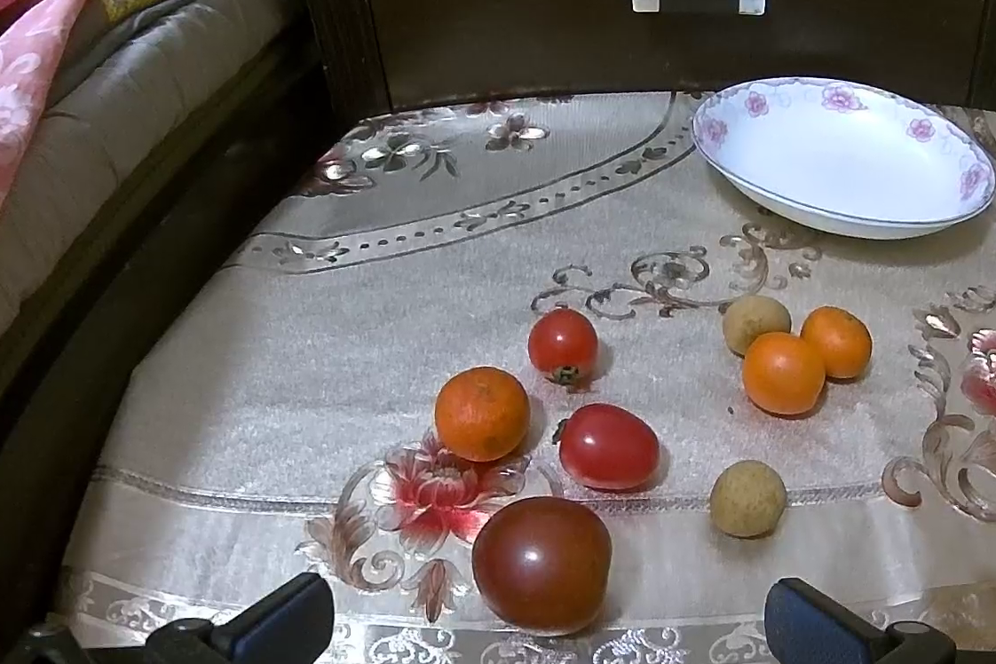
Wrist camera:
What's the camera depth reading for the tangerine?
A. 9.4 cm
B. 14.6 cm
C. 22.7 cm
Answer: C
I'm wondering whether the dark red tomato near (x=541, y=565) is less wide than 6 cm.
A. No
B. Yes
Answer: B
Do you know how wide the tangerine is?
A. 1.0 cm
B. 3.5 cm
C. 0.5 cm
D. 1.9 cm
Answer: B
How distant is the loose longan near (x=748, y=498) from the small tomato near (x=562, y=343)?
A. 9.3 cm
B. 16.5 cm
Answer: A
In this image, is the small tomato near (x=562, y=343) narrower than 1 cm?
A. No
B. Yes
Answer: A
Along the viewing direction, how far away is the dark red tomato near (x=541, y=565)?
A. 34.8 cm
B. 68.2 cm
C. 9.1 cm
D. 17.8 cm
Answer: D
